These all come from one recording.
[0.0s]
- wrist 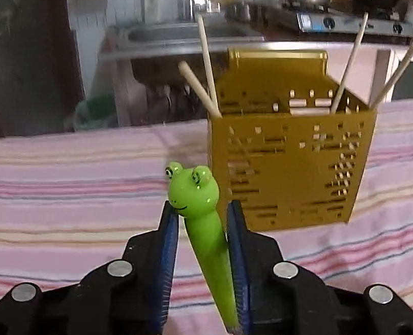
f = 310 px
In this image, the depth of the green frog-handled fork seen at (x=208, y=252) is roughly 11.6 centimetres.
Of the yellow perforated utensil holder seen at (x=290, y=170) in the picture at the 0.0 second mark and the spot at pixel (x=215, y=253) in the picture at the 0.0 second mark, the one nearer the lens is the spot at pixel (x=215, y=253) in the picture at the 0.0 second mark.
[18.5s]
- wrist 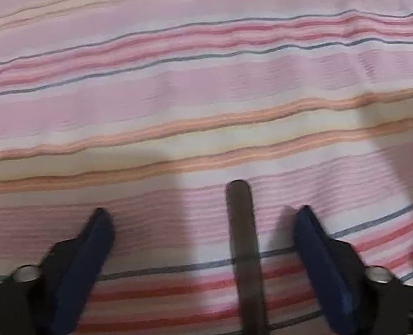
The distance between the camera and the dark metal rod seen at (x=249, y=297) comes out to 10.9 centimetres.
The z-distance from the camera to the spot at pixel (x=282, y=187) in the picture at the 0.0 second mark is 28.6 centimetres.
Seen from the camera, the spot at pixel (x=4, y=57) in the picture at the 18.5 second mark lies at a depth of 17.2 centimetres.
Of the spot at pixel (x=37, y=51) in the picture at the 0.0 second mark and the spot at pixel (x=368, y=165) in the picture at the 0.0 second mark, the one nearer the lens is the spot at pixel (x=368, y=165) in the picture at the 0.0 second mark.
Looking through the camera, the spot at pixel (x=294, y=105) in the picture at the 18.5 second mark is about 15.0 centimetres away.
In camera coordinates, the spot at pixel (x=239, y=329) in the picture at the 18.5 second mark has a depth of 10.3 centimetres.
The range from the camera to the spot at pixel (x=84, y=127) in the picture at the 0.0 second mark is 126.0 centimetres.
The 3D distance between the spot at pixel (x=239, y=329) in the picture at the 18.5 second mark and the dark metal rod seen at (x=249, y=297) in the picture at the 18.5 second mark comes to 1.3 centimetres.
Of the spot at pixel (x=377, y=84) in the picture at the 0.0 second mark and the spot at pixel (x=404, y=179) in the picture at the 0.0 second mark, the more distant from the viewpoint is the spot at pixel (x=377, y=84) in the picture at the 0.0 second mark.
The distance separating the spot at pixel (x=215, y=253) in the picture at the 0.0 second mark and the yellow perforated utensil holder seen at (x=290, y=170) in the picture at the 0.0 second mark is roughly 17.7 centimetres.
